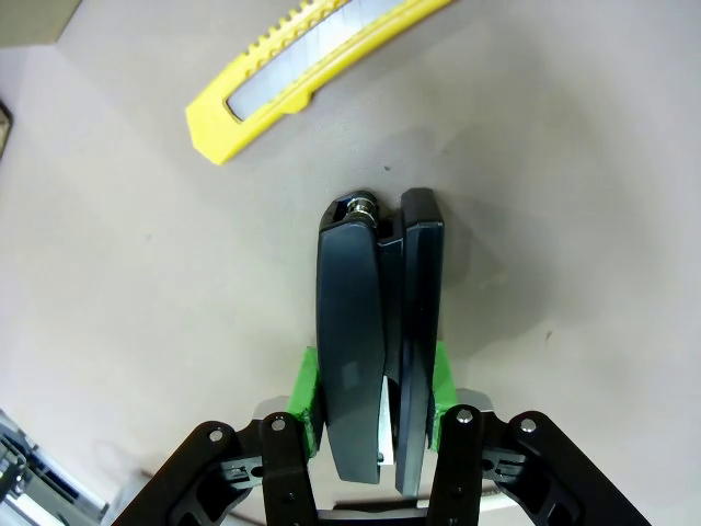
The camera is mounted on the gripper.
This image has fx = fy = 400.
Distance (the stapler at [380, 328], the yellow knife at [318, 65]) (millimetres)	77
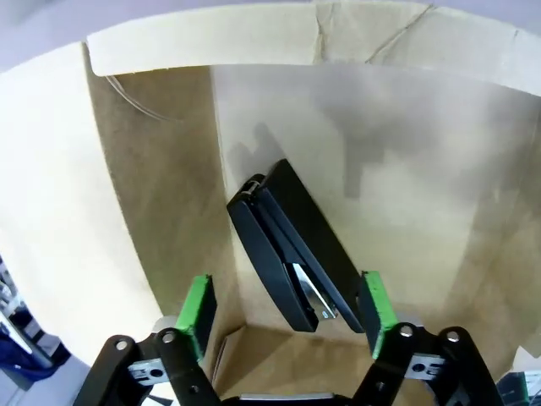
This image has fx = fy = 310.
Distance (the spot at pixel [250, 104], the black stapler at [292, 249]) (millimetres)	82
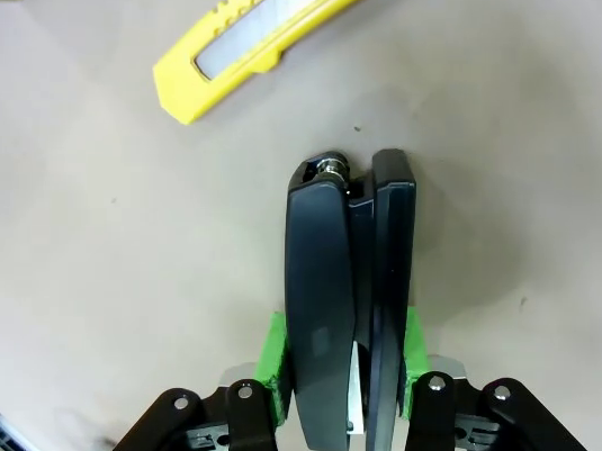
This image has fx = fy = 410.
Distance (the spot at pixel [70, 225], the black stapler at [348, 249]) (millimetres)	126
